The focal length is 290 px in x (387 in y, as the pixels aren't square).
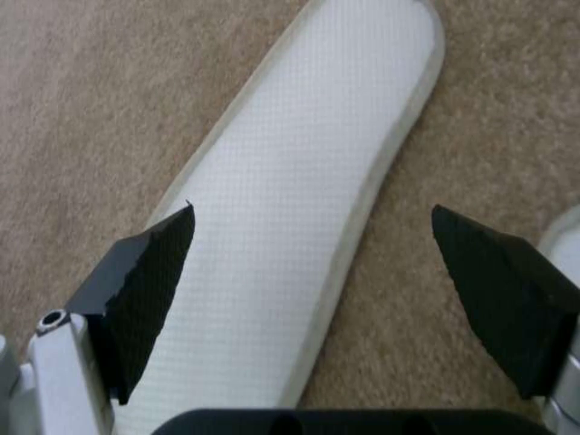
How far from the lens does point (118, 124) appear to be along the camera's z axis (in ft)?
0.88

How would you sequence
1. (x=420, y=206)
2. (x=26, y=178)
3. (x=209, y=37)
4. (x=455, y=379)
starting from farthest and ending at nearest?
1. (x=26, y=178)
2. (x=209, y=37)
3. (x=420, y=206)
4. (x=455, y=379)

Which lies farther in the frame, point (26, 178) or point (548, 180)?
point (26, 178)

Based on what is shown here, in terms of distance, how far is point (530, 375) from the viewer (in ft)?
0.24

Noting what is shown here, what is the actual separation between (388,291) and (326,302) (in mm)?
33

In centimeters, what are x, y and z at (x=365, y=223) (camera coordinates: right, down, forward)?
(4.3, 0.3, 16.4)

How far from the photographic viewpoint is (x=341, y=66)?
0.566ft

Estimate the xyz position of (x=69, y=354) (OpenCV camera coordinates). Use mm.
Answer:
(-48, 23, 62)

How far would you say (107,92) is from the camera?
287mm

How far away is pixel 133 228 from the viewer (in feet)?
0.75

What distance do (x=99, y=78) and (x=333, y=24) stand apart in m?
0.26

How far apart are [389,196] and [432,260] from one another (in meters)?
0.04

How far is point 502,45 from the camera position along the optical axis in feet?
0.53

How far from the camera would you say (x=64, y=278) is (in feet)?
0.78

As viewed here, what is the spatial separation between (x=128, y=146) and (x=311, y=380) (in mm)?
216

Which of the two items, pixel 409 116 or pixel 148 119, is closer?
pixel 409 116

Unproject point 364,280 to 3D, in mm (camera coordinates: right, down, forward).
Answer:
(40, 26, 155)

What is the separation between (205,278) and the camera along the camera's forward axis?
165mm

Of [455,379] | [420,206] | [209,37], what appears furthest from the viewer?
[209,37]

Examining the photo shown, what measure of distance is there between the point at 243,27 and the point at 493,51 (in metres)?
0.18

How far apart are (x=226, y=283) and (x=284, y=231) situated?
0.04 meters

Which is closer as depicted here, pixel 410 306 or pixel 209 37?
pixel 410 306

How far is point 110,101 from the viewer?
28.1cm
